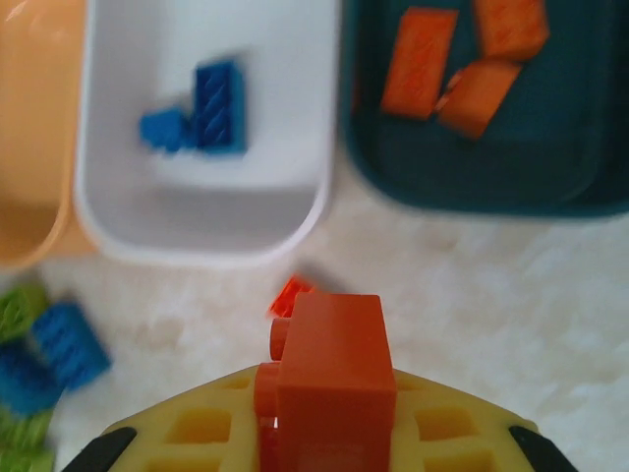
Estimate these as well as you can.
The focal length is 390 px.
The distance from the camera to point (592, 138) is 9.1 in.
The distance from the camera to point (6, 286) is 13.1 in.
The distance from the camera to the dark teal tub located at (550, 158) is 9.3 in.
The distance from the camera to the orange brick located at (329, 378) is 2.5 in.
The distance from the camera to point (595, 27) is 9.3 in.
